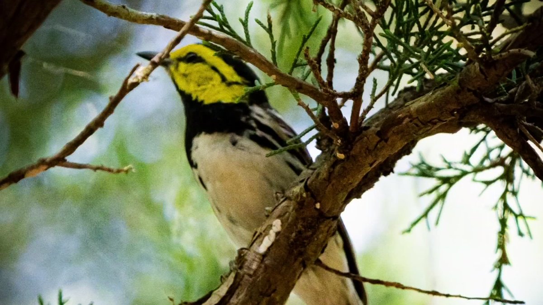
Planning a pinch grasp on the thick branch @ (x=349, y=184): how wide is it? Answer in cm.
1.5
